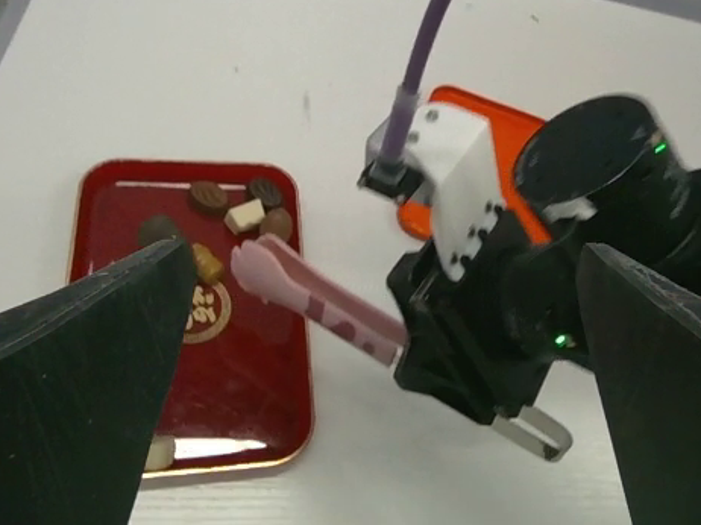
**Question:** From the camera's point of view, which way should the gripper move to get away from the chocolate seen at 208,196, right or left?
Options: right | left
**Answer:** right

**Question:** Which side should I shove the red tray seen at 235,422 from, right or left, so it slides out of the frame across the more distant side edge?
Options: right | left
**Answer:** left

